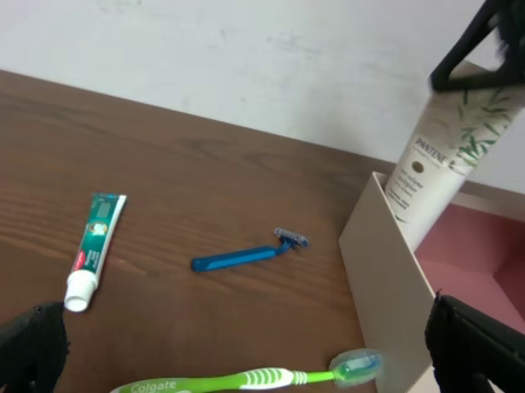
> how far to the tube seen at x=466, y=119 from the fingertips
About 26.5 cm straight-line.
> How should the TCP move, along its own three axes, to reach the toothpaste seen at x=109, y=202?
The TCP reaches the toothpaste seen at x=109, y=202 after a tool-frame translation of 12.3 cm left, 10.0 cm down and 24.2 cm forward.
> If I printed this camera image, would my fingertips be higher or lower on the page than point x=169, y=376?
The fingertips are higher in the camera image.
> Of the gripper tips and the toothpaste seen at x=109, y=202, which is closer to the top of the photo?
The toothpaste seen at x=109, y=202 is nearer the top of the photo than the gripper tips.
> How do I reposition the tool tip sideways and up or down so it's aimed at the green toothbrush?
Approximately 8.3 cm right and 16.5 cm down.
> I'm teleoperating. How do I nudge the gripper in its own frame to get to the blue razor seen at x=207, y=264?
Go 2.8 cm left, 13.7 cm down and 19.8 cm forward.
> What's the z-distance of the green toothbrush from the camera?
Roughly 26.9 cm.
